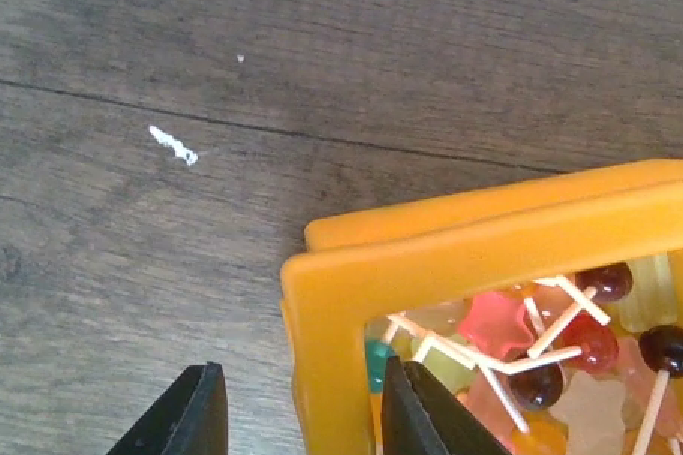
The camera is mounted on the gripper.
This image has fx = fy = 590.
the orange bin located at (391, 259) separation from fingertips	0.03 metres
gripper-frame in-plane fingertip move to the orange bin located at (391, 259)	0.01 metres to the right, then 0.02 metres up
